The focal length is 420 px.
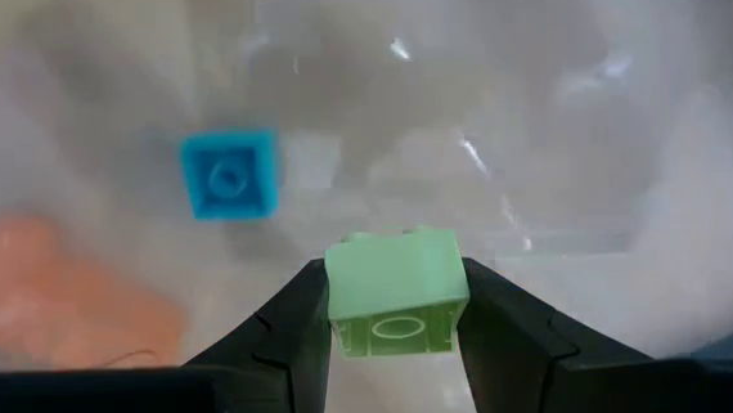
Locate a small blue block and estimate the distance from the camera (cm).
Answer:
(226, 175), 16.5 cm

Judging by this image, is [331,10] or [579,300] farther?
[579,300]

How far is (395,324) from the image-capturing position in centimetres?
9.8

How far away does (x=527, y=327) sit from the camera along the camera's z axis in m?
0.07

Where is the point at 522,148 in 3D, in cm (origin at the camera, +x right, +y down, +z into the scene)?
(7.0, -2.6, 18.9)

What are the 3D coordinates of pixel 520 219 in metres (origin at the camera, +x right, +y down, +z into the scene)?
(0.074, 0.006, 0.203)

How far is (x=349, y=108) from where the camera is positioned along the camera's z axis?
17.9 centimetres

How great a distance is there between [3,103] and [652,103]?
0.28 meters

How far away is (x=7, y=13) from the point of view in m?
0.16

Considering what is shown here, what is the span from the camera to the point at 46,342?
0.726 ft

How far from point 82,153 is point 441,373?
0.22 metres

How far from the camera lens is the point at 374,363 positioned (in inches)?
9.33

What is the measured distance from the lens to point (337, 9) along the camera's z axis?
16.4 cm

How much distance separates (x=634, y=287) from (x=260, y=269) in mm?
196

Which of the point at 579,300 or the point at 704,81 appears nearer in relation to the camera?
the point at 704,81

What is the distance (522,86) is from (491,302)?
128 millimetres

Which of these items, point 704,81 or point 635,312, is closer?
point 704,81

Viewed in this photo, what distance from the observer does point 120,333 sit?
0.22 meters

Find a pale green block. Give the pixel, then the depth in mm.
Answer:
(396, 295), 92 mm
